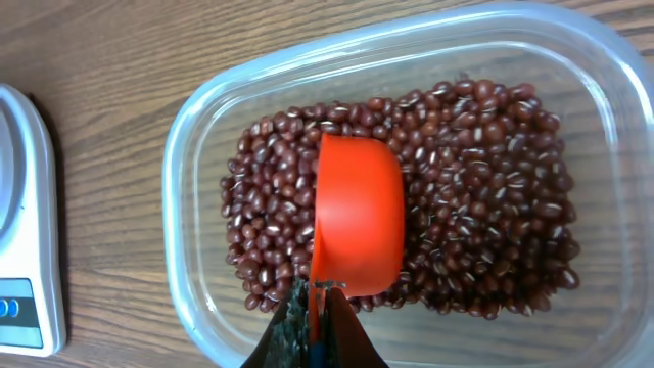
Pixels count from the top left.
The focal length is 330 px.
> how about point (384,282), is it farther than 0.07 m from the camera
Yes.
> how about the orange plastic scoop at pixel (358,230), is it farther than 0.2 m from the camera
No.
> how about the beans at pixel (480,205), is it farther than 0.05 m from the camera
Yes.
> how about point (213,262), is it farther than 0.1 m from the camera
Yes.
